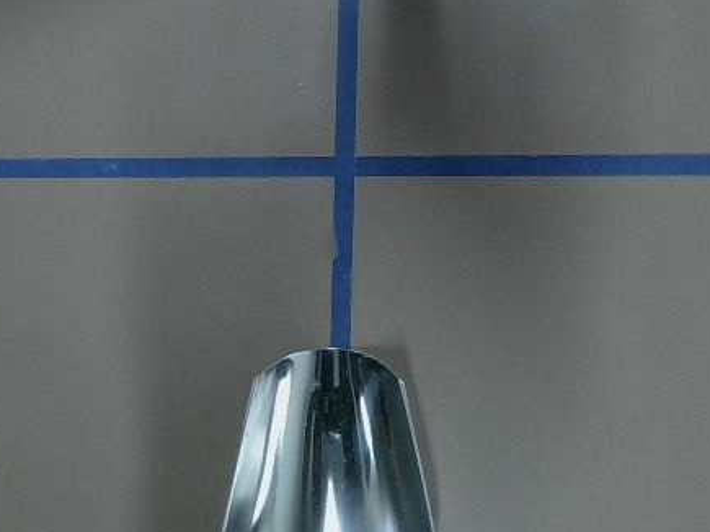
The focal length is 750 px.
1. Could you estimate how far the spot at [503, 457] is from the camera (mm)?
361 mm.
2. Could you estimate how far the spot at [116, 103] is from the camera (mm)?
384 mm.
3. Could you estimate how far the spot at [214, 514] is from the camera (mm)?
371 mm.
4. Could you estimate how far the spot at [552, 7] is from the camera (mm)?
368 mm.
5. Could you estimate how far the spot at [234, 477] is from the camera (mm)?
372 mm.
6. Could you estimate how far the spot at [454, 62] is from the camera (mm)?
371 mm.
